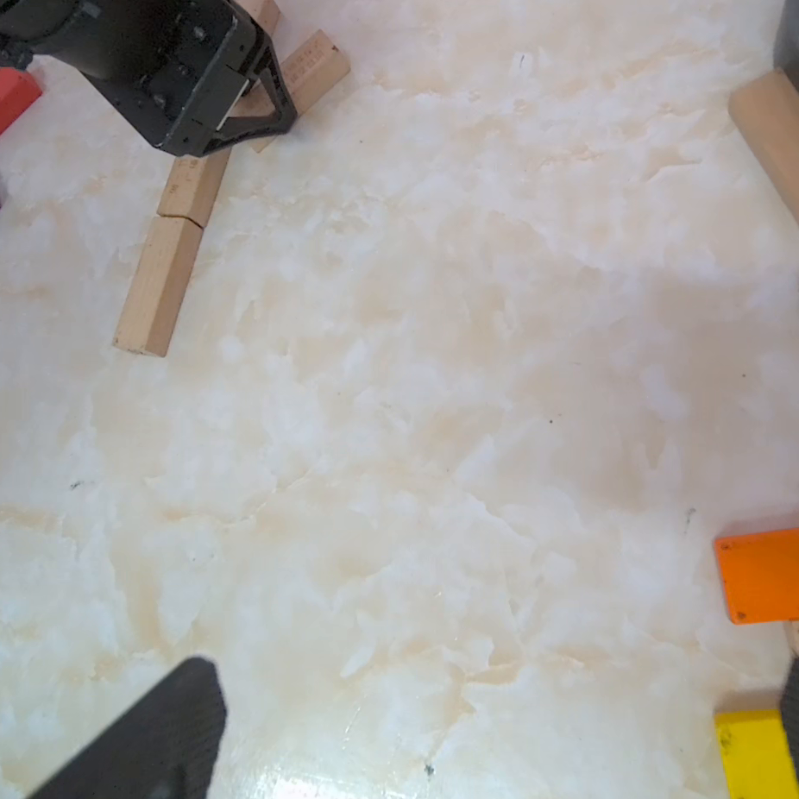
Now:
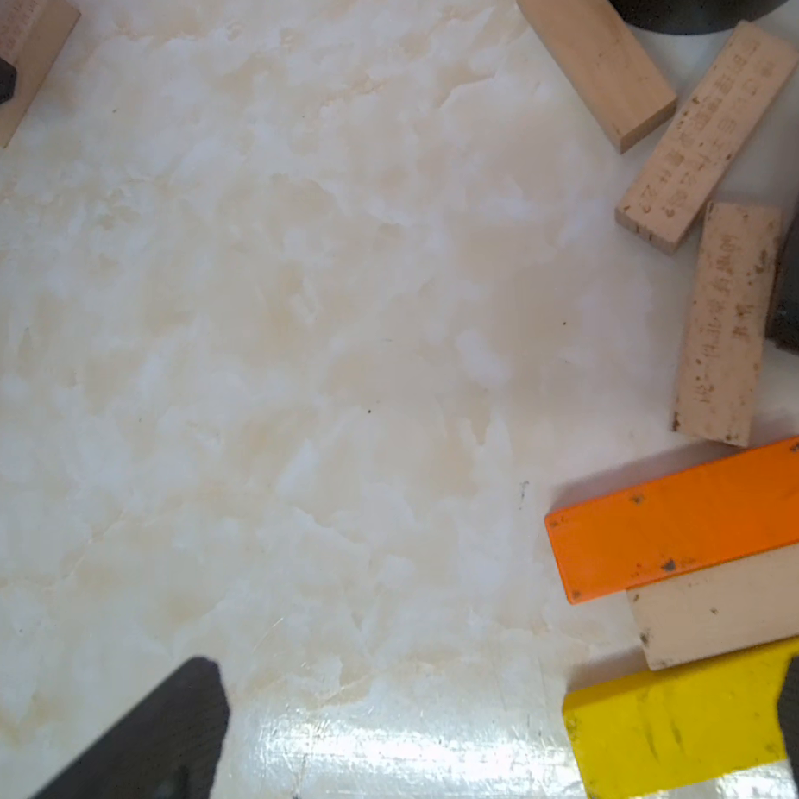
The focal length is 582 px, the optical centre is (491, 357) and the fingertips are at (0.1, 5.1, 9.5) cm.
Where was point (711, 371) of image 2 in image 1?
out of view
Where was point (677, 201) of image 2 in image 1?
out of view
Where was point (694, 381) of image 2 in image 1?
out of view
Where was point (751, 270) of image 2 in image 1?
out of view
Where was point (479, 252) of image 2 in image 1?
[670, 303]
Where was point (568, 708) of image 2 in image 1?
[721, 723]
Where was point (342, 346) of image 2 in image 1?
[533, 361]
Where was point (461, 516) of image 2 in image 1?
[626, 529]
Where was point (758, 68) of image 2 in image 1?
out of view
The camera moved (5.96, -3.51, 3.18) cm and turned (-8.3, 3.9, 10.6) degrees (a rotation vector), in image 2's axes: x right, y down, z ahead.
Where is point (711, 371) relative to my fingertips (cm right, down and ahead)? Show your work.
Match in image 1: out of view, so can't triangulate
Depth ≈ 19.4 cm
Right of the camera = (x - centre x) * depth / focal length = (711 - 491) * 19.4 / 582 = 7.3 cm
Down from the camera = (y - centre y) * depth / focal length = (371 - 357) * 19.4 / 582 = 0.5 cm
Offset = (right, down, depth) - fingertips = (7.3, 0.5, 19.4) - (0.1, 5.1, 9.5) = (7.2, -4.6, 9.9) cm
Between the fingers? no
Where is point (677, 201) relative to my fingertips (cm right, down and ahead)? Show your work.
Match in image 1: out of view, so can't triangulate
Depth ≈ 20.1 cm
Right of the camera ≈ 6.4 cm
Down from the camera ≈ -5.0 cm
Offset = (right, down, depth) - fingertips = (6.4, -5.0, 20.1) - (0.1, 5.1, 9.5) = (6.3, -10.1, 10.6) cm
Between the fingers? no
